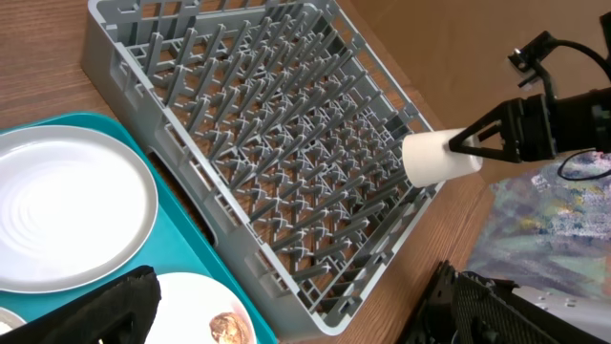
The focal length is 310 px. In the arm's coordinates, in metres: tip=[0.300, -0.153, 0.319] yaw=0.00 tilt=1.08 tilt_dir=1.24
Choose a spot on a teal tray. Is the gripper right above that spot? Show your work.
Teal tray: pixel (177, 251)
Where the gripper would land: (148, 330)
Error right in the image ≈ 0.012 m
Error up in the image ≈ 0.089 m
Image right, in the arm's axes = (cos(yaw), sin(yaw)) = (cos(0.00), sin(0.00)) = (1.000, 0.000)
Image up, in the arm's axes = (-sin(yaw), cos(yaw)) = (0.000, 1.000)
Move = error right × image right + error up × image up = 0.012 × (1.000, 0.000) + 0.089 × (0.000, 1.000) = (0.012, 0.089) m
Goal = tip + move = (0.300, -0.153) + (0.012, 0.089) = (0.312, -0.064) m
Length of the move = √(0.012² + 0.089²) = 0.090 m
Lined up (within 0.02 m)? 0.090 ≥ 0.02, so no
